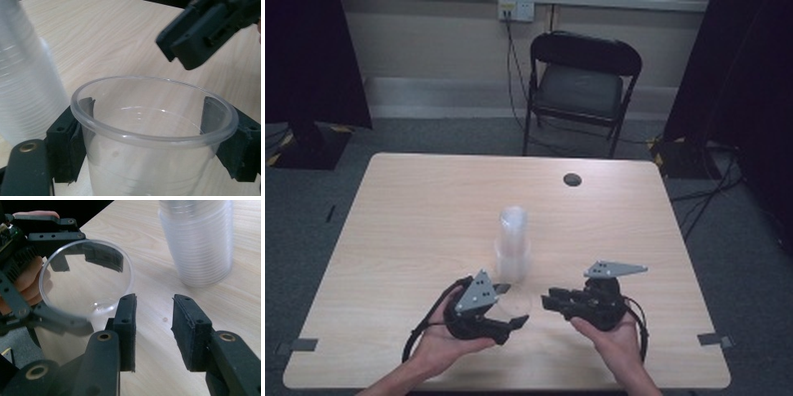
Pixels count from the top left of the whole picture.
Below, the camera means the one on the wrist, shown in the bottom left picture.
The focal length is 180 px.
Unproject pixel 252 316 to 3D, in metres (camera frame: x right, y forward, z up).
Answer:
(0.123, 0.172, -0.018)

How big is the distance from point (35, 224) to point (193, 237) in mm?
150

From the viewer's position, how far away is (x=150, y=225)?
356 millimetres

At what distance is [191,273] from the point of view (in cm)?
20.7

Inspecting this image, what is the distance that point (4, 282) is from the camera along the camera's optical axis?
13.6 centimetres

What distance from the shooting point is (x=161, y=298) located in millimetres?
235

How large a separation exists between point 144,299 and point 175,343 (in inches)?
3.11

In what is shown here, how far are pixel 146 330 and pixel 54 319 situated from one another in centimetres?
11.7

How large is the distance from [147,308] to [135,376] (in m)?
0.09

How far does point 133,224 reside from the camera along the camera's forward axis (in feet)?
1.28

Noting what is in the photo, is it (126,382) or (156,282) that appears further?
(156,282)

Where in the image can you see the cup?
(84,277)

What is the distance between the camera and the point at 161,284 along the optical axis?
0.25 metres

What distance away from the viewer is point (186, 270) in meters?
0.21

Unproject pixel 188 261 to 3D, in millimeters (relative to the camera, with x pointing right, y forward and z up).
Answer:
(65, 195, 41)

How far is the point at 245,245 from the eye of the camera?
0.23 metres

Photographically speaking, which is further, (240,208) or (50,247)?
(240,208)

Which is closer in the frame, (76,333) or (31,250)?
(76,333)
